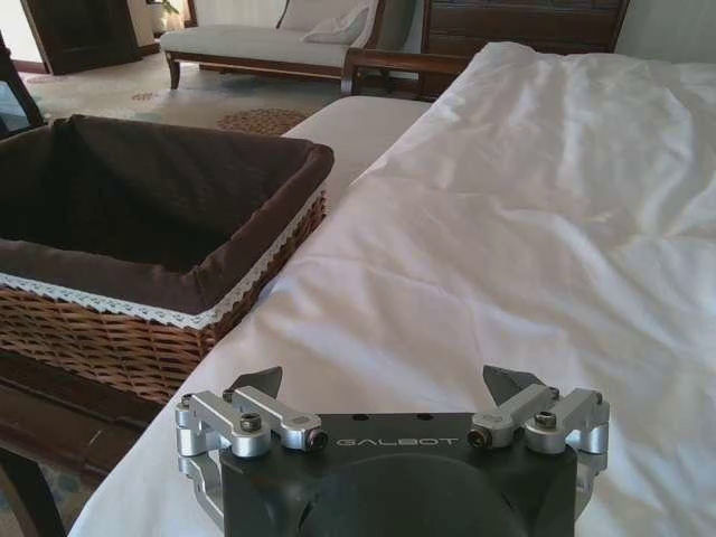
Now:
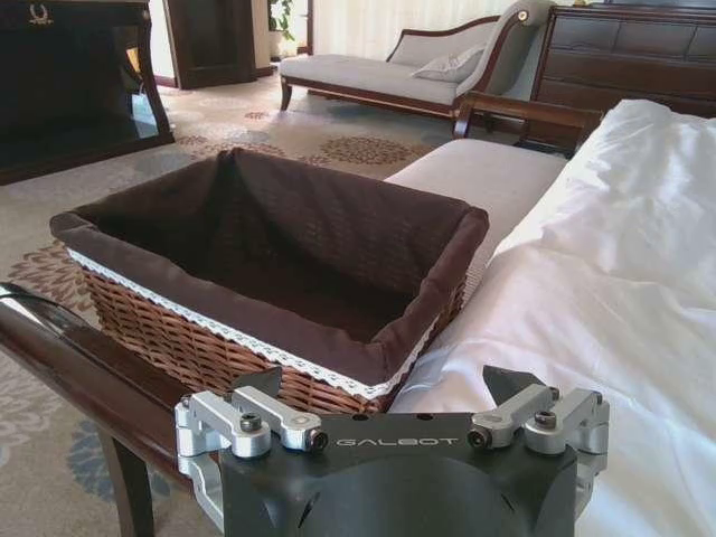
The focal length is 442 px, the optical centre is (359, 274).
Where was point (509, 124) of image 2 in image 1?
[407, 83]
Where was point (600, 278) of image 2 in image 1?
[431, 193]
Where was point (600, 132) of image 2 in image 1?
[464, 73]
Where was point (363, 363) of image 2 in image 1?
[179, 292]
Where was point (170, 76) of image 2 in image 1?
[37, 61]
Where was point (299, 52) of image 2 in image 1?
[186, 26]
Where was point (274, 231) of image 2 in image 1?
[133, 198]
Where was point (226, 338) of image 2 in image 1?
[54, 298]
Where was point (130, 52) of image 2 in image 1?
out of view
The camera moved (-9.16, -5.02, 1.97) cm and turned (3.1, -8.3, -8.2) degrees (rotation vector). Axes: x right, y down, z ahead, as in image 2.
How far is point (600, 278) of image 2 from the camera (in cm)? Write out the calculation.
Same point in image 1: (431, 193)
Lens distortion: small
Without the rotation = (431, 193) rotated by (-3.1, 8.3, 8.2) degrees = (507, 231)
Disparity in x = 507 - 600 = -93 px
Pixels from centre = 507 - 359 = 148 px
Depth = (focal length * move right - pixels from centre * move ahead) / disparity = (442 * (-9.16) - 148 * 1.97) / (-93) = (-4048.72 - 291.56) / (-93) = -4340.28 / (-93) = 46.7 cm
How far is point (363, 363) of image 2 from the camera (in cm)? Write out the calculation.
Same point in image 1: (179, 292)
Lens distortion: small
Without the rotation = (179, 292) rotated by (-3.1, 8.3, 8.2) degrees = (247, 294)
Disparity in x = 247 - 363 = -116 px
Pixels from centre = 247 - 359 = -112 px
Depth = (focal length * move right - pixels from centre * move ahead) / disparity = (442 * (-9.16) - (-112) * 1.97) / (-116) = (-4048.72 - (-220.64)) / (-116) = -3828.08 / (-116) = 33.0 cm
